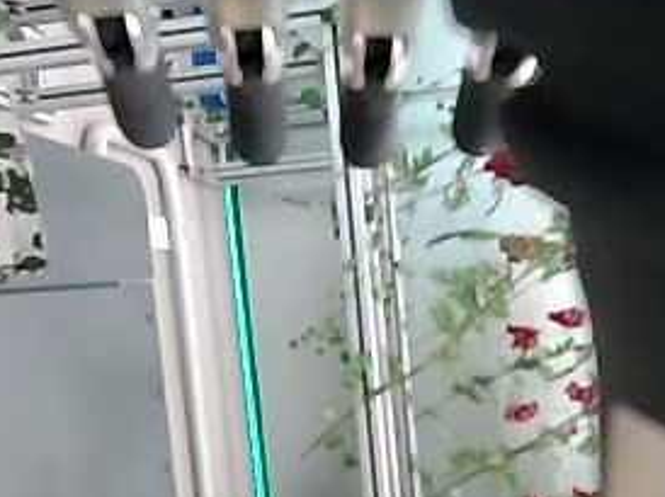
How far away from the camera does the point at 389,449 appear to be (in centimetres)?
100.0

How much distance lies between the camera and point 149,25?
14.2cm

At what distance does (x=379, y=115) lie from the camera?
0.16 meters

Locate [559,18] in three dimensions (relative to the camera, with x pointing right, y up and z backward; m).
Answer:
(0.018, 0.017, -0.064)

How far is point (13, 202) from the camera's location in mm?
628

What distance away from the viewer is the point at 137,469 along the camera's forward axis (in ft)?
2.54

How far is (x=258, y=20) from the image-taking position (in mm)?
145

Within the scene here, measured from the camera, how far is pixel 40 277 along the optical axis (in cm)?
65.3

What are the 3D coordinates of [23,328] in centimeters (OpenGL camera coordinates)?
(-24.7, -6.5, -61.6)

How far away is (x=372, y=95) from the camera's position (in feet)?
0.52

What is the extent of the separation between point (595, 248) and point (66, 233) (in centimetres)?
69.5

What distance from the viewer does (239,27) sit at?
0.480 ft

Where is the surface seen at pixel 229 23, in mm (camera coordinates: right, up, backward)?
(-18, 38, -145)
